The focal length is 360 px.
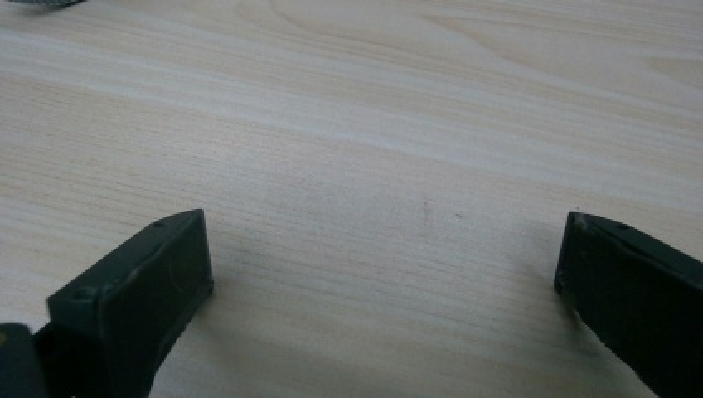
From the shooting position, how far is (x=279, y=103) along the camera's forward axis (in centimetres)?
12.8

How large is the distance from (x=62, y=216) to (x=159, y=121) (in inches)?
1.63

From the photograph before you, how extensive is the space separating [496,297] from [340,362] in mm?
46

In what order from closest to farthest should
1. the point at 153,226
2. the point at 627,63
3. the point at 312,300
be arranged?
the point at 153,226, the point at 312,300, the point at 627,63

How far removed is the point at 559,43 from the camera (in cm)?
14.4

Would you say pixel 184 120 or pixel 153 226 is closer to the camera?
pixel 153 226

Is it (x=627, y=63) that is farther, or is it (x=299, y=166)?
(x=627, y=63)

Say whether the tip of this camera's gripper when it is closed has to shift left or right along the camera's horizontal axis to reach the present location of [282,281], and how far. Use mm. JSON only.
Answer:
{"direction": "left", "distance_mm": 28}

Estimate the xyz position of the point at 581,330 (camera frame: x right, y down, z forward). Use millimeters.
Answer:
(62, 36, 96)

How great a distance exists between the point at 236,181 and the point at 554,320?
100 mm

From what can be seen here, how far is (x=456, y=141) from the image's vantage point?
122mm

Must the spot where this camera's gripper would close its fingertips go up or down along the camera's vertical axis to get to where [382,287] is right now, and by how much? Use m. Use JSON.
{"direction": "down", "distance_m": 0.018}

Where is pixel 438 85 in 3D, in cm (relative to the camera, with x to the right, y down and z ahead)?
(3.3, -4.2, 13.3)

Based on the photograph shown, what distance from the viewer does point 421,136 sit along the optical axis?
0.403ft

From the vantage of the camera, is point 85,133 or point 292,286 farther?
point 85,133

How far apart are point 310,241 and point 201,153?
1.88 inches

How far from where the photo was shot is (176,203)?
110mm

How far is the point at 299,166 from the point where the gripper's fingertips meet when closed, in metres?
0.031

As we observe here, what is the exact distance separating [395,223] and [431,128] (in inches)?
1.51

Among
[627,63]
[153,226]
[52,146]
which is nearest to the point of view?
[153,226]

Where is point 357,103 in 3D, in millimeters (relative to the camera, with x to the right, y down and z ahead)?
(2, -34, 129)

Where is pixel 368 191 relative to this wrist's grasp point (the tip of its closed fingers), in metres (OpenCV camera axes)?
(-0.003, -0.009, 0.001)

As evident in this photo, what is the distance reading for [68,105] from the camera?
0.126 metres

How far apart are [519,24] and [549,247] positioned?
9.8 centimetres

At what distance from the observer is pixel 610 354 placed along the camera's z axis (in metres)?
0.093

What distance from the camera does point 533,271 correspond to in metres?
0.103

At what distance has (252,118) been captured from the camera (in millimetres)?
124
